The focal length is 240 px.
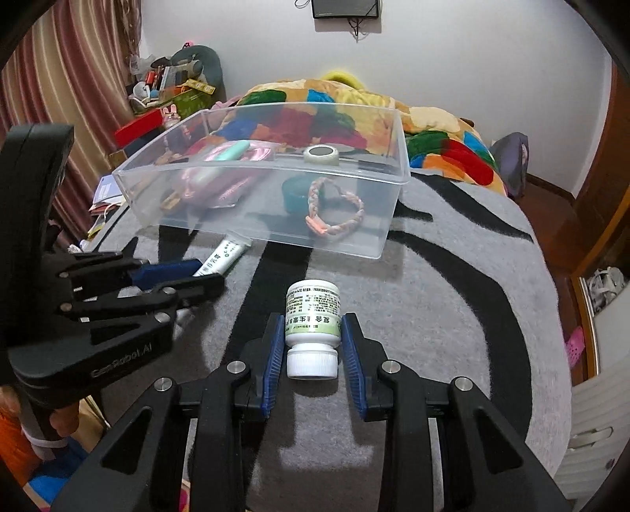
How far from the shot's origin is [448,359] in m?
0.122

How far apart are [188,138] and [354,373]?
1.026ft

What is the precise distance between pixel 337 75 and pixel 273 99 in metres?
0.998

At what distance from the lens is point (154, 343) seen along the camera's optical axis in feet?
0.274

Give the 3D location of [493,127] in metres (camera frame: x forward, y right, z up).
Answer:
(1.131, 1.297, 0.941)

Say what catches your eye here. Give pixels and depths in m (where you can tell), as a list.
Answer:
- mint tube (232, 151): 0.213 m
- pink pouch (220, 177): 0.151 m
- braided bracelet (334, 216)
- colourful blanket (433, 130): 0.582 m
- white pill bottle (313, 315): 0.114 m
- bin (275, 235): 0.186 m

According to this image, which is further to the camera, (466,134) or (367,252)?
(466,134)

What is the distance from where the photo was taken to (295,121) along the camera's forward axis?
0.249 metres

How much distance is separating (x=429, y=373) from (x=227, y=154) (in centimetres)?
24.4

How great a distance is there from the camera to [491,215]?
20.0 centimetres

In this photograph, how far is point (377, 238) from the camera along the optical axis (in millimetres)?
160

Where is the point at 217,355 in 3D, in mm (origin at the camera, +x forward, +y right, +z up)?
(136, -57, -58)

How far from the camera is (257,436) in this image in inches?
4.08

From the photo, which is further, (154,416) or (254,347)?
(254,347)

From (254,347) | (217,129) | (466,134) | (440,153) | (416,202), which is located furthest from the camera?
(466,134)

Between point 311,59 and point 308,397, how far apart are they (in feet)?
5.811

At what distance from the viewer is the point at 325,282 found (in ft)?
0.410

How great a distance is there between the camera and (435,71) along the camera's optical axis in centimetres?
102.0
